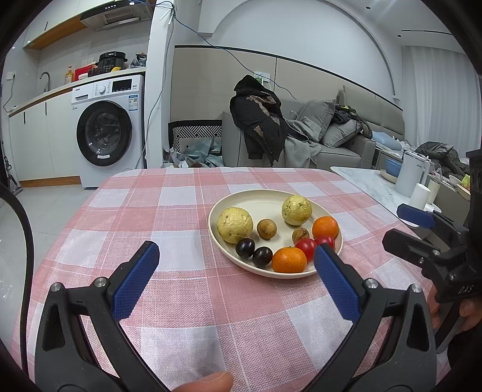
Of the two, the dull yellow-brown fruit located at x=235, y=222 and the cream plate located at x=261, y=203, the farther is the cream plate.
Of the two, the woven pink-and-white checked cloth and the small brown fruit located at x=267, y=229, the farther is the small brown fruit.
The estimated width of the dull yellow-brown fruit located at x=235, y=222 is 44 millimetres.
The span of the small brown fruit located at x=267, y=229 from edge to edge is 27 millimetres.
